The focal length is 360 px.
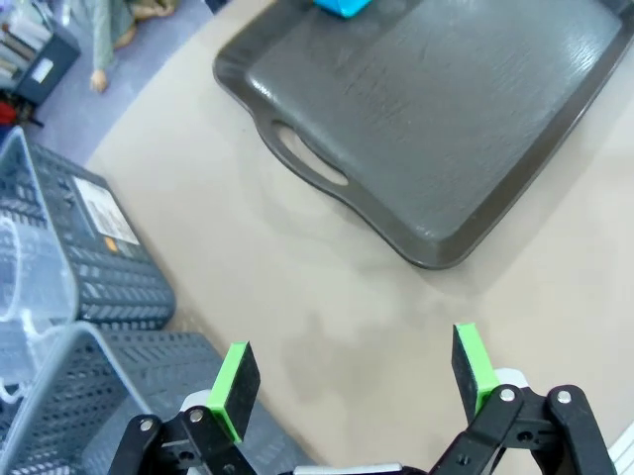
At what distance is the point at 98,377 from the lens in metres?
0.243

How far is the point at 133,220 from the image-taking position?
342mm

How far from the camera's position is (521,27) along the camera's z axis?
259 mm

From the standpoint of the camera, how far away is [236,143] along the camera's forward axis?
0.319 m

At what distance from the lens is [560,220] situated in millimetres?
240

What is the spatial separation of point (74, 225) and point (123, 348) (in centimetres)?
11.8

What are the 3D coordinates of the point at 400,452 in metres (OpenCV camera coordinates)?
(0.064, 0.166, 0.248)

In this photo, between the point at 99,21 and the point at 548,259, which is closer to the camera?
the point at 548,259

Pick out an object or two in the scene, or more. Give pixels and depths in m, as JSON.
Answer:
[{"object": "table", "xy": [297, 287], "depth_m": 0.287}]

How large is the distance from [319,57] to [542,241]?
251mm

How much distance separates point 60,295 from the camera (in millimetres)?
275

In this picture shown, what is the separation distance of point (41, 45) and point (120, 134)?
2.233 metres

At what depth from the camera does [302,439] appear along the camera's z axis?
269mm

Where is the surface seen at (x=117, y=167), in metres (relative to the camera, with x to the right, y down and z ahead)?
(-0.230, -0.086, 0.360)

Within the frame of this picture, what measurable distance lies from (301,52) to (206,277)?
228 mm

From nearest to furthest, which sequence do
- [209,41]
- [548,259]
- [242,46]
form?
[548,259]
[242,46]
[209,41]

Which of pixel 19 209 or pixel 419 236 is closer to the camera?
pixel 419 236

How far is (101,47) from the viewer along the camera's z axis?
1.550 meters
